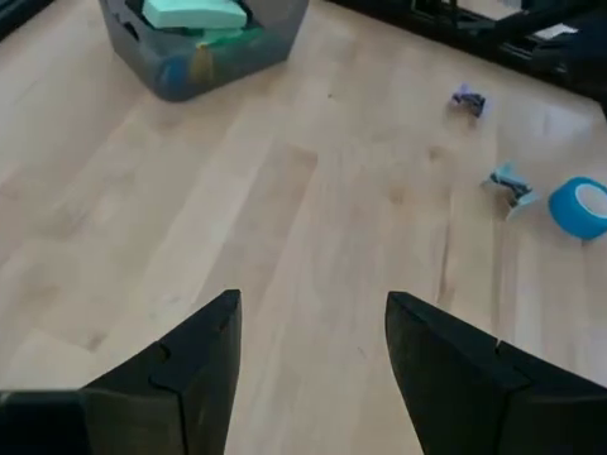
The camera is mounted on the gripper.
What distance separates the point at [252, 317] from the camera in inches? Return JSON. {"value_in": 12.1}
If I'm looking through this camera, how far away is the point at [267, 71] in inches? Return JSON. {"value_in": 18.3}
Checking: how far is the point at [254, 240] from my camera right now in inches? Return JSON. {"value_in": 13.5}
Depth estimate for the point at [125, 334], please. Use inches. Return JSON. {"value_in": 11.0}
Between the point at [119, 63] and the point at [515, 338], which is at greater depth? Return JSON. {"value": "point at [119, 63]"}
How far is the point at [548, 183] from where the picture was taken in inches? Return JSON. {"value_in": 18.5}
